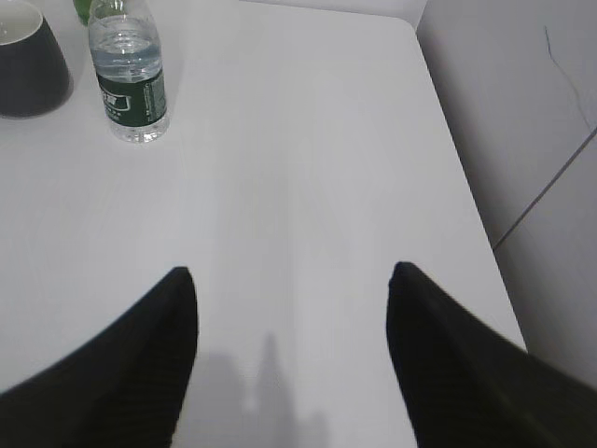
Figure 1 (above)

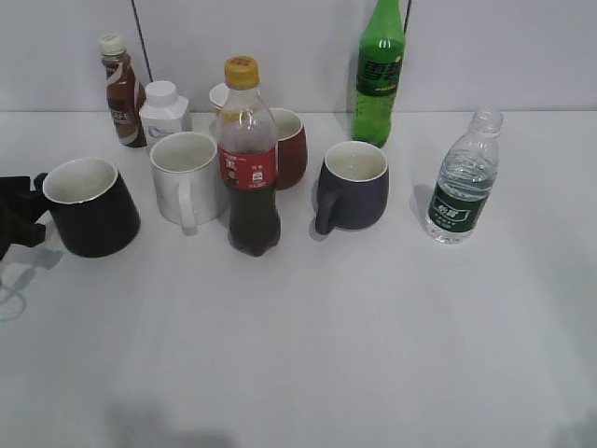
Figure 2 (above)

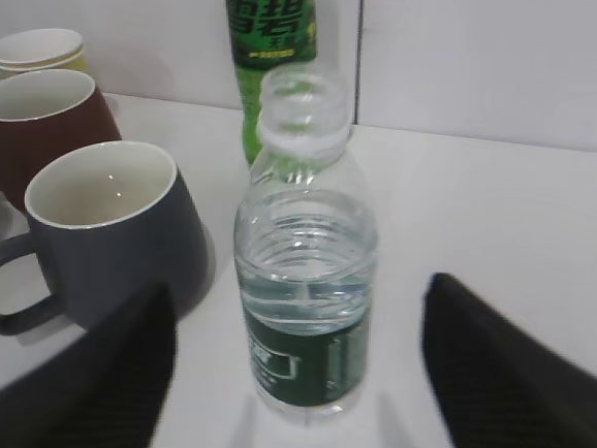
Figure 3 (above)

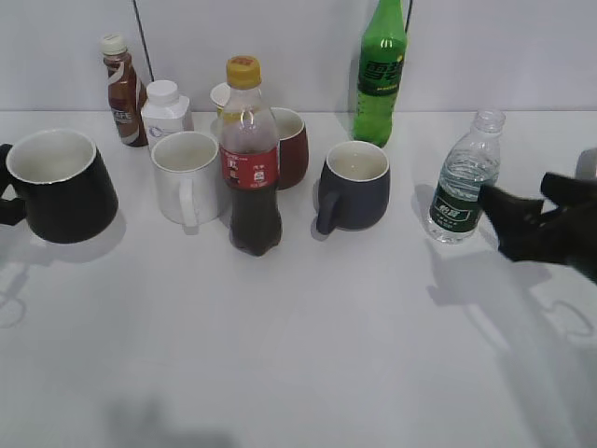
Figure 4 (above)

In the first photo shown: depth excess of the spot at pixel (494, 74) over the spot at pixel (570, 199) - 11.8 cm
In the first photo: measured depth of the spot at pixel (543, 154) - 43.2 cm
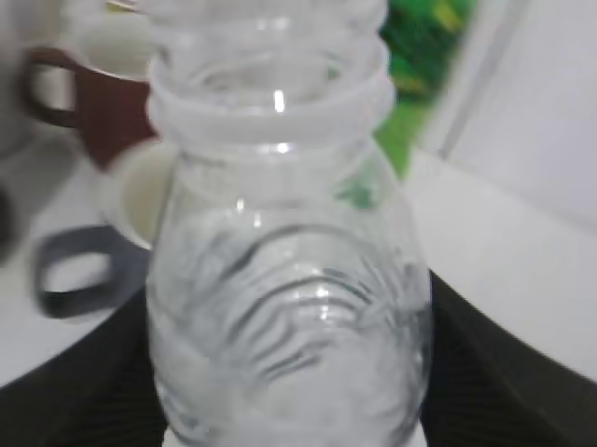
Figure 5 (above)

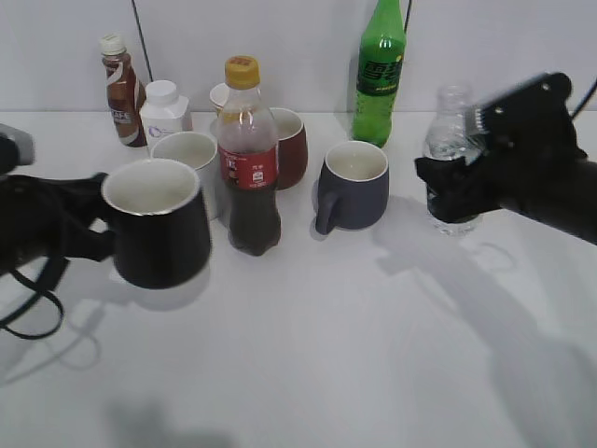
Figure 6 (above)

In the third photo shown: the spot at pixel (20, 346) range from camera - 27.7 cm
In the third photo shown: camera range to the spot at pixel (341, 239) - 16.3 cm
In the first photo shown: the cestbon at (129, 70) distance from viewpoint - 37.3 cm
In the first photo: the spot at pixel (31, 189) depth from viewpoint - 40.2 cm
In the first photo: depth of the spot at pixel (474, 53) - 55.9 cm
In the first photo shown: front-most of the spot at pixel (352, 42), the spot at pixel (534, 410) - the spot at pixel (534, 410)
